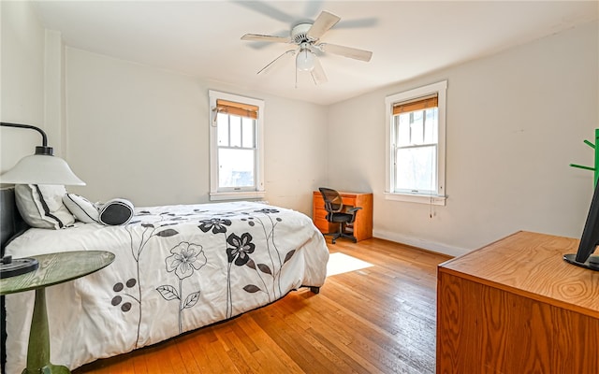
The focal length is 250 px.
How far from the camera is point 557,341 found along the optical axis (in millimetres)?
774

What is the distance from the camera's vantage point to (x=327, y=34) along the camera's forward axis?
8.42 ft

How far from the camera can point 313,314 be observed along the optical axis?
2041mm

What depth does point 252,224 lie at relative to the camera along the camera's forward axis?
6.71ft

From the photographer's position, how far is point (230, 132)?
4.07 meters

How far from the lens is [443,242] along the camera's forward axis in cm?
355

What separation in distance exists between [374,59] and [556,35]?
178cm

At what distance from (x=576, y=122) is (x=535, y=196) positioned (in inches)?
32.0

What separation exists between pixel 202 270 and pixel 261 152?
2.83 metres

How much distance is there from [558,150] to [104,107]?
5135 mm

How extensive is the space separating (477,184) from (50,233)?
163 inches

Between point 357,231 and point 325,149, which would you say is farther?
point 325,149

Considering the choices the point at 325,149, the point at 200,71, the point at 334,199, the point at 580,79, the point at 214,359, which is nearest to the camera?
the point at 214,359

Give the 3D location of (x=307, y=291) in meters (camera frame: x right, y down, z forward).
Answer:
(0.08, 1.03, 2.47)

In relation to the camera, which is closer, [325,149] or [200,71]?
[200,71]

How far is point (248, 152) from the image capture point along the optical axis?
4277 mm

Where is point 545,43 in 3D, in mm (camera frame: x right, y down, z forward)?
(2585, -1511, 2643)

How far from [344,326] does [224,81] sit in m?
3.66

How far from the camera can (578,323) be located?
29.0 inches

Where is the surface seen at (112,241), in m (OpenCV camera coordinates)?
(-1.12, 0.33, 1.51)

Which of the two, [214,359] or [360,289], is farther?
[360,289]

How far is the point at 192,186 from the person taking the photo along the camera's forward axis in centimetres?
371

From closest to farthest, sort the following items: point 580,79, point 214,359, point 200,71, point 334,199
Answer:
1. point 214,359
2. point 580,79
3. point 200,71
4. point 334,199
